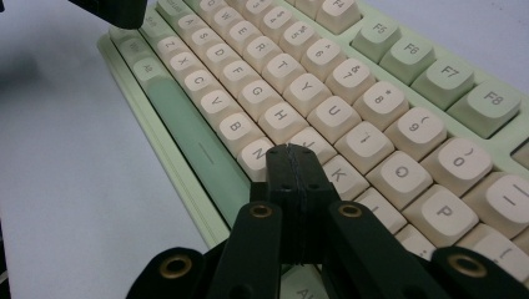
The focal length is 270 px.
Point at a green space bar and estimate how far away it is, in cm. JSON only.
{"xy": [225, 181], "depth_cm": 11.6}
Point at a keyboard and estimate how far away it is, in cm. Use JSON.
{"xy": [247, 76], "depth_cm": 14.0}
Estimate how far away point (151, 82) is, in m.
0.152
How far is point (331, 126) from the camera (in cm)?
11.8
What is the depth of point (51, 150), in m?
0.175
